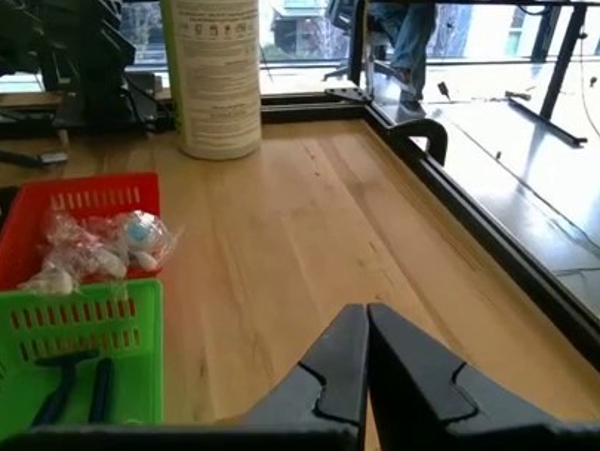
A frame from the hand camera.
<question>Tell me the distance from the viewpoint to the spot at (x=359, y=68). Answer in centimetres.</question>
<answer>about 279.7 centimetres</answer>
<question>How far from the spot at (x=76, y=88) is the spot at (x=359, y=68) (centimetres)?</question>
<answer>about 230.6 centimetres</answer>
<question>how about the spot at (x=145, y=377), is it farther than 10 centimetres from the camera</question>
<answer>yes</answer>
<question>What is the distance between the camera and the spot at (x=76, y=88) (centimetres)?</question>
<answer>about 70.9 centimetres</answer>
